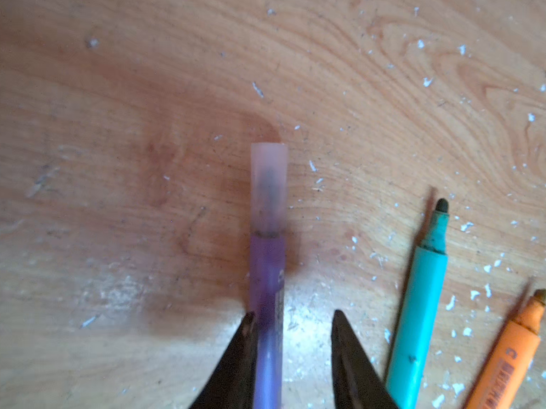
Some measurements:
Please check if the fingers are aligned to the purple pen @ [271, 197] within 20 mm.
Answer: no
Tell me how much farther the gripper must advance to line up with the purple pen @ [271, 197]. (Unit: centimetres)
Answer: 3 cm
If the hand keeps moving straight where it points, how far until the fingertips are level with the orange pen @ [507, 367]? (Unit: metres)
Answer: 0.02 m
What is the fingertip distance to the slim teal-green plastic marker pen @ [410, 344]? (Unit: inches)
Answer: 3 in
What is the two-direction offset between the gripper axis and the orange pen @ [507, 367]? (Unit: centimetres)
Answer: right 13 cm; down 7 cm
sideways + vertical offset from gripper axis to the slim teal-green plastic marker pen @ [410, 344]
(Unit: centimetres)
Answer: right 6 cm; down 4 cm
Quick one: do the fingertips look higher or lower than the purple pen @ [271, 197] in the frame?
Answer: lower
